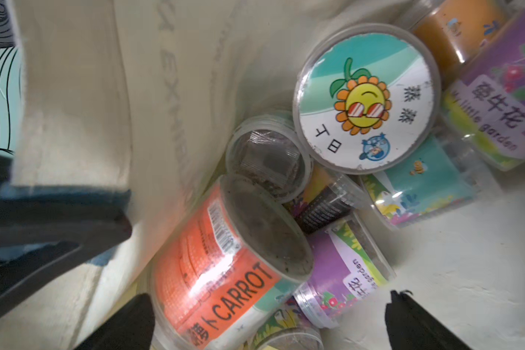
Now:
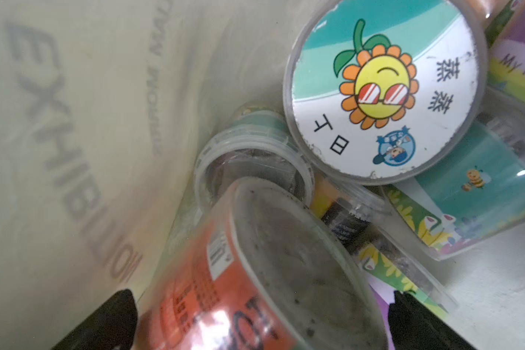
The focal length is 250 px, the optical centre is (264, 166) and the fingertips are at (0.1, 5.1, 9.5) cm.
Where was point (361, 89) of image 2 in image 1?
[350, 106]
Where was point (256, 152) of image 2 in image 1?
[273, 134]
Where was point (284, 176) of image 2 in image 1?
[290, 158]
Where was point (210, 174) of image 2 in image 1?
[238, 147]
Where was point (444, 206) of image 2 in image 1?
[397, 187]
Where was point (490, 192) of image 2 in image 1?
[427, 178]
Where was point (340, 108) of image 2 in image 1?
[335, 120]
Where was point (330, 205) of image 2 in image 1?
[324, 188]
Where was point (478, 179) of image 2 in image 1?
[420, 167]
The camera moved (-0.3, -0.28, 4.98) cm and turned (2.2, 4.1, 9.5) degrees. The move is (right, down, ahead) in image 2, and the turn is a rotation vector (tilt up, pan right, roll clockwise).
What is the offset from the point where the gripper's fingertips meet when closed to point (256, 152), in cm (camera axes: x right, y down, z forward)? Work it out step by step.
Same point in image 1: (273, 134)
Lens distortion: small
With the camera's turn undone = (273, 134) rotated by (-2.2, -4.1, -9.5) degrees = (251, 144)
Disparity in y = 144 - 152 = -8 px, too small to triangulate
Depth ≈ 13.6 cm
Right of the camera = (x - centre x) · depth / focal length = (256 - 264) · 13.6 / 250 = -0.4 cm
Down from the camera = (y - centre y) · depth / focal length = (152 - 166) · 13.6 / 250 = -0.8 cm
Offset = (right, down, depth) - fingertips = (-0.4, -0.8, 13.6) - (0.1, 5.1, 9.5) = (-0.5, -5.9, 4.1) cm
Would the fingertips close on that exact spot? no
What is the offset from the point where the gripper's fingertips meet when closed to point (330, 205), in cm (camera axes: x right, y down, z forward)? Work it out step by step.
Same point in image 1: (324, 188)
Lens distortion: small
With the camera's turn undone = (324, 188) rotated by (-2.2, -4.1, -9.5) degrees = (309, 189)
Disparity in x = 309 - 330 = -21 px
Pixels from centre = 309 - 264 = 45 px
Depth = (focal length · move right - pixels from centre · move ahead) / disparity = (250 · (-0.3) - 45 · 4.98) / (-21) = (-75 - 224.1) / (-21) = -299.1 / (-21) = 14.2 cm
Right of the camera ≈ 3.8 cm
Down from the camera ≈ 2.0 cm
Offset = (right, down, depth) - fingertips = (3.8, 2.0, 14.2) - (0.1, 5.1, 9.5) = (3.7, -3.1, 4.7) cm
Would the fingertips close on that exact spot? no
